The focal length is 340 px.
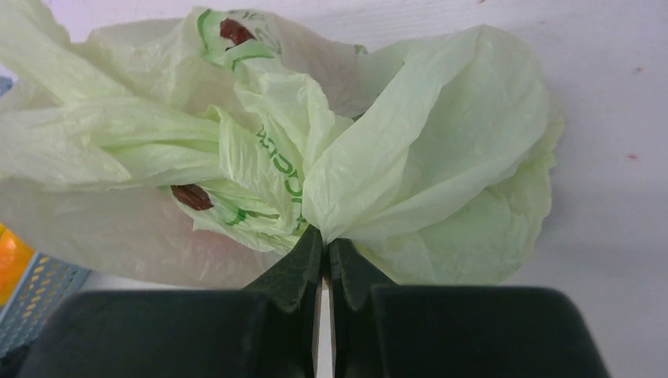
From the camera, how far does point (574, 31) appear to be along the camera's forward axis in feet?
0.720

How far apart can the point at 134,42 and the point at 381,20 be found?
18.6 cm

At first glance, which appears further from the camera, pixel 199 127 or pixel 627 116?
pixel 627 116

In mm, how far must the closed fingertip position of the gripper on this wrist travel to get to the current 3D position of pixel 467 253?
77

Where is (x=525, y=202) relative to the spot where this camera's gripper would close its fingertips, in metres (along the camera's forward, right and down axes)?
(0.042, 0.112, -0.010)

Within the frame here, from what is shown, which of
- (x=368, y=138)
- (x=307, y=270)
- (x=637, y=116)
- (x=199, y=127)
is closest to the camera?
(x=307, y=270)

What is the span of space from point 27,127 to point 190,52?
75 millimetres

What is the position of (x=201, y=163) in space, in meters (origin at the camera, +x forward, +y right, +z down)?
(0.142, -0.054, -0.010)

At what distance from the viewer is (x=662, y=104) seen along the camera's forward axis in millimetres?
204

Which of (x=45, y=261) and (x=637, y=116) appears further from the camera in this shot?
(x=45, y=261)

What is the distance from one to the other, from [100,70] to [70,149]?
0.035 meters

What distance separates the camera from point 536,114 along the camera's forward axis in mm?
147

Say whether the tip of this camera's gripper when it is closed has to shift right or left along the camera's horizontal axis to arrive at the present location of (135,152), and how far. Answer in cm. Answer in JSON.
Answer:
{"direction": "left", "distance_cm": 8.0}

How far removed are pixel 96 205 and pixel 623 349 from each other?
12.48 inches

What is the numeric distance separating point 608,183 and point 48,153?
0.306 metres

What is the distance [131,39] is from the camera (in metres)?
0.150

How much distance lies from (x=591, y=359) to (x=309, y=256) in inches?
3.10

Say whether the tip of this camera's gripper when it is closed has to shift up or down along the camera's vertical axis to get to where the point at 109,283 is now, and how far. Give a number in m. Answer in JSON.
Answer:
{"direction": "down", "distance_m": 0.097}

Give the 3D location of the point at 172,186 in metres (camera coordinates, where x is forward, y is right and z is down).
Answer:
(0.153, -0.071, -0.001)

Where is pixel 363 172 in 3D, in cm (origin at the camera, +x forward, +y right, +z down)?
(11.8, 1.1, -0.5)

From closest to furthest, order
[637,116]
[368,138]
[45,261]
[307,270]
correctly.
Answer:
[307,270], [368,138], [637,116], [45,261]

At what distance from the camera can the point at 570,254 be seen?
227 millimetres

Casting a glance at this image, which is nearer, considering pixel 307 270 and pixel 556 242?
pixel 307 270

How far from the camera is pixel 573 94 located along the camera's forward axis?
0.221 metres

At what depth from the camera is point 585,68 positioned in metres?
0.218

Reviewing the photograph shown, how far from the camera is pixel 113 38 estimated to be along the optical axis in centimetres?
15.0

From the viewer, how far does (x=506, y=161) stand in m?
0.139
